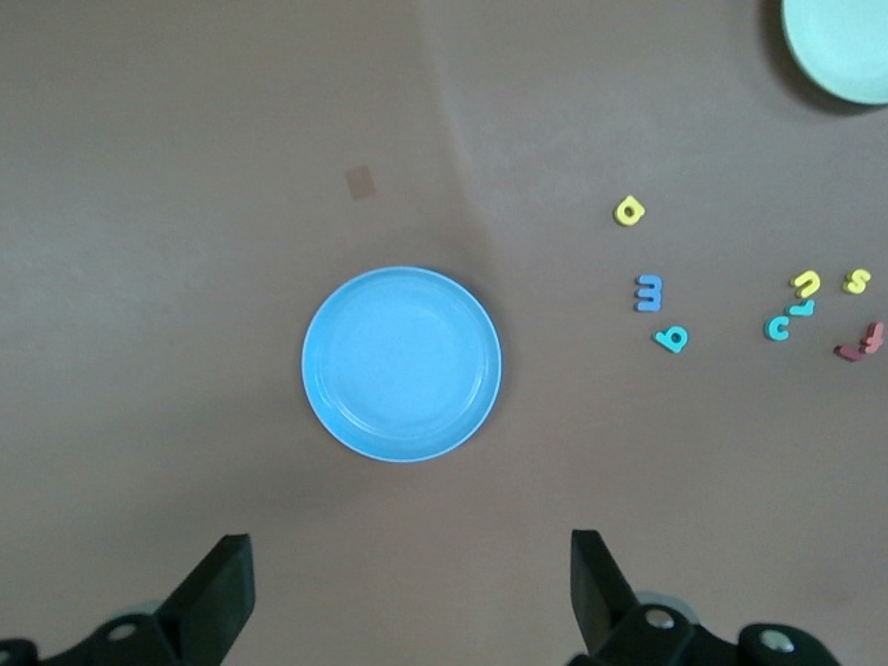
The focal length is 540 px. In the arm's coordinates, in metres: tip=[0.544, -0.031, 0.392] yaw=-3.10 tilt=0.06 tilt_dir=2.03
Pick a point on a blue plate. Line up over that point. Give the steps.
Blue plate: at (403, 357)
Spot straight below the gripper: (428, 344)
Gap right in the picture: about -0.027 m
Gap up in the picture: about -0.012 m
Picture right, in the arm's axes = (cos(yaw), sin(yaw)) = (cos(-3.10), sin(-3.10)) = (-0.999, -0.042)
Picture up, in the arm's axes = (-sin(yaw), cos(yaw)) = (0.042, -0.999)
Move = gap right * picture right + gap up * picture up = -0.027 * (-0.999, -0.042) + (-0.012) * (0.042, -0.999) = (0.026, 0.013) m
Target = tip + move = (0.544, -0.031) + (0.026, 0.013) = (0.570, -0.018) m
Distance to move = sqrt(0.026^2 + 0.013^2) = 0.029 m
Already lined up (within 0.02 m)? 0.029 >= 0.02, so no
